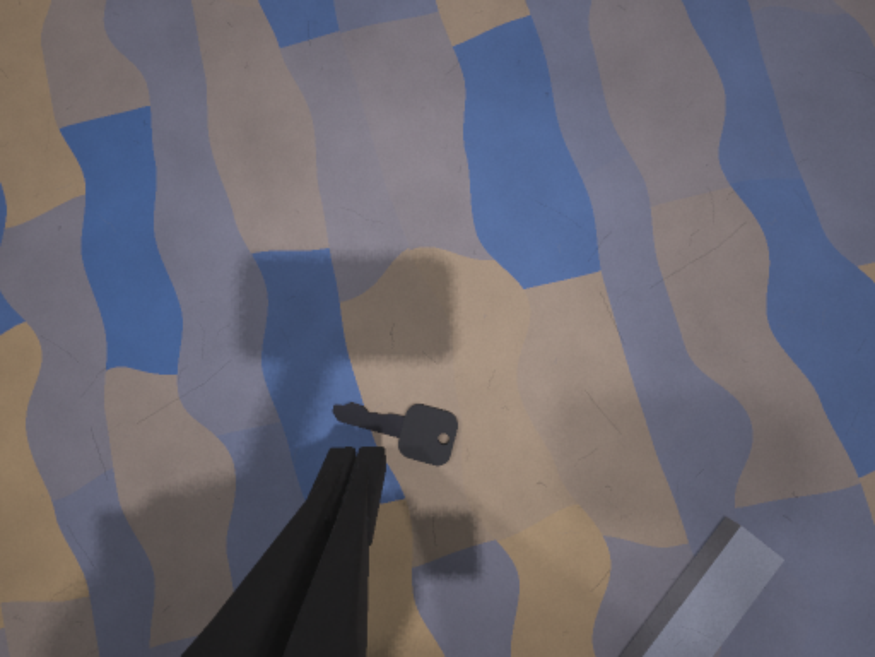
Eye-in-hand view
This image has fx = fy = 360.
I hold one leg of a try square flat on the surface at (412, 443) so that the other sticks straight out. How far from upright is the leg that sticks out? Roughly 0 degrees.
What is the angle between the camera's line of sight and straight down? Roughly 4 degrees.
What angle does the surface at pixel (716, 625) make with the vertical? Roughly 90 degrees.
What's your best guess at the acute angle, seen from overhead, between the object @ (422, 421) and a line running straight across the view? Roughly 15 degrees.
